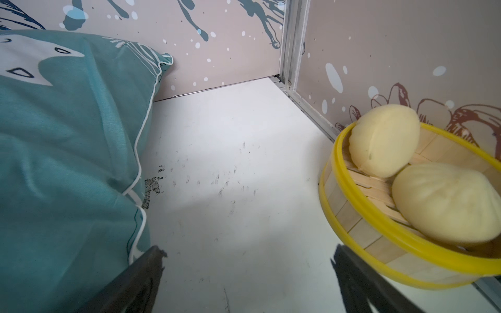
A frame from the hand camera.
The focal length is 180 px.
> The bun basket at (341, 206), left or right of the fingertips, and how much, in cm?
That's 9.5 centimeters to the right.
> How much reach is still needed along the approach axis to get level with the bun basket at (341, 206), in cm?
The bun basket at (341, 206): 7.8 centimeters.
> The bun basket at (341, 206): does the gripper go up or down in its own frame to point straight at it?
It's down.
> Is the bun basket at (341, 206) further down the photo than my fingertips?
No.
